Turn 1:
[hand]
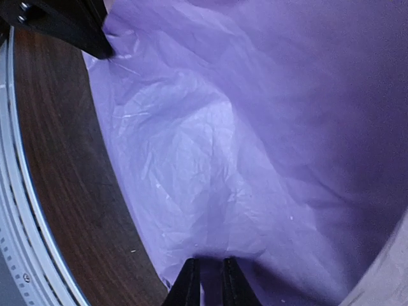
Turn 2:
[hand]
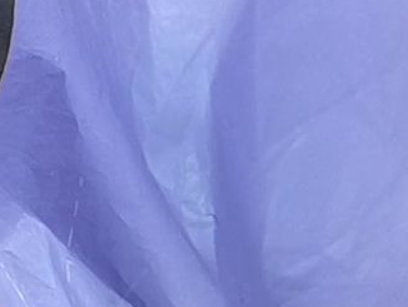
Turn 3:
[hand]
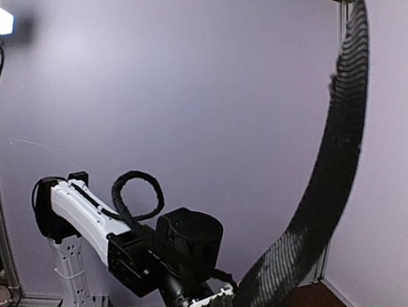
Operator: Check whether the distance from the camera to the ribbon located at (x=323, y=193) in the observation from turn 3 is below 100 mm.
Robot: Yes.
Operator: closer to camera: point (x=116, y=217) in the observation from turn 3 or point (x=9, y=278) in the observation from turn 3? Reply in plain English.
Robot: Point (x=116, y=217) in the observation from turn 3 is closer to the camera.
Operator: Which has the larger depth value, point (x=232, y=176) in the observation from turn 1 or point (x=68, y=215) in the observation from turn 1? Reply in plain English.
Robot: Point (x=68, y=215) in the observation from turn 1, it's more distant.
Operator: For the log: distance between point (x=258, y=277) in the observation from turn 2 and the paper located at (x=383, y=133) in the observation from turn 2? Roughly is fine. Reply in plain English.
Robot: I get 57 mm.
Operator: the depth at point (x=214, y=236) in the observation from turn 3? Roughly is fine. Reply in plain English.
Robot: It's 293 mm away.
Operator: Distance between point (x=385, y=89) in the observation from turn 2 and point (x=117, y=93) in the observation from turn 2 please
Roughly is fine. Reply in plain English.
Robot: About 90 mm, straight-line.
